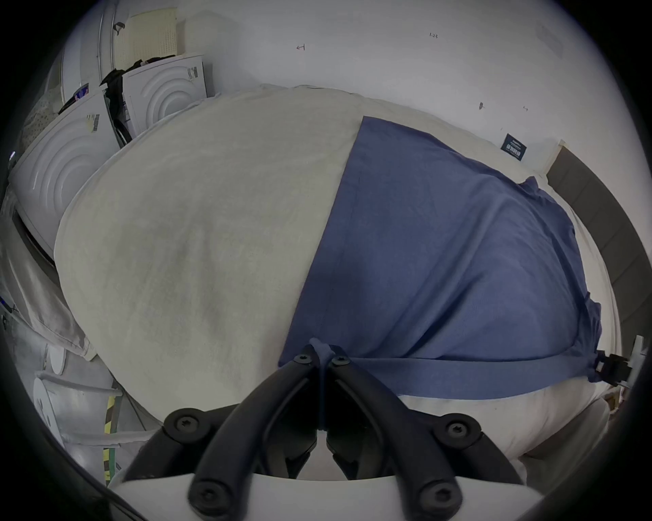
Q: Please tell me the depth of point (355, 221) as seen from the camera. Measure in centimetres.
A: 17.5 cm
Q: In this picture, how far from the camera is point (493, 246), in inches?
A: 6.7 in
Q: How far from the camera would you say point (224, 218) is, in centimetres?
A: 16.6 cm
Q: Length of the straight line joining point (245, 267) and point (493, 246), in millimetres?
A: 261 mm
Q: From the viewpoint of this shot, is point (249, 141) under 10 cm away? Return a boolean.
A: False
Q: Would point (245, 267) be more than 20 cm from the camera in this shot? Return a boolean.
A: False
